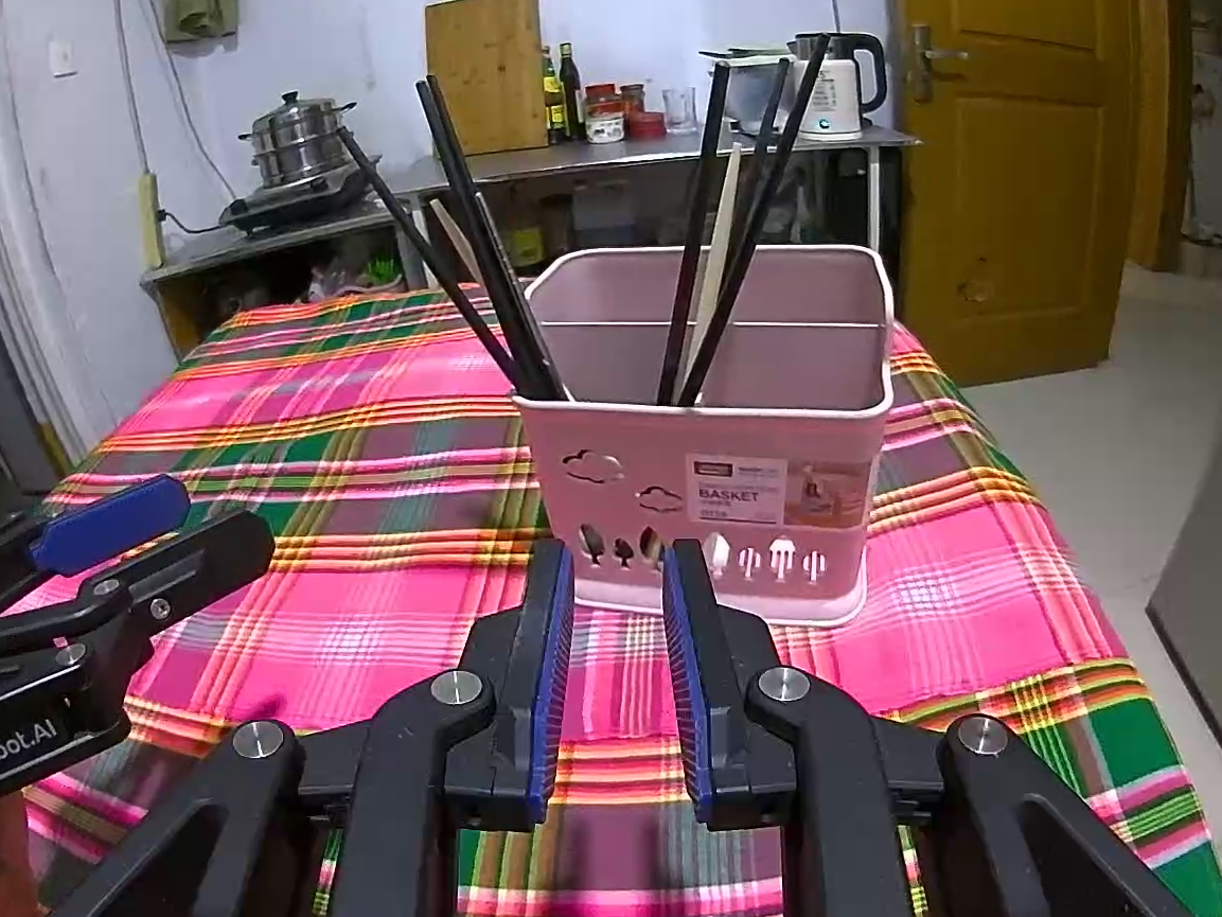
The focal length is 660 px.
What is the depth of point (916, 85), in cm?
126.7
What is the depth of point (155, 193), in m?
1.26
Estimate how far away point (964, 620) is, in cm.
24.4
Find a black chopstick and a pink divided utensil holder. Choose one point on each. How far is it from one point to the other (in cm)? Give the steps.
Black chopstick: pixel (672, 371), depth ≈ 25.1 cm
Pink divided utensil holder: pixel (766, 472), depth ≈ 23.7 cm
Offset in the image plane ≈ 5.1 cm
Depth offset = 25.1 - 23.7 = 1.4 cm
Straight-line distance = sqrt(offset in the image plane^2 + depth offset^2) = sqrt(5.1^2 + 1.4^2) = 5.3 cm
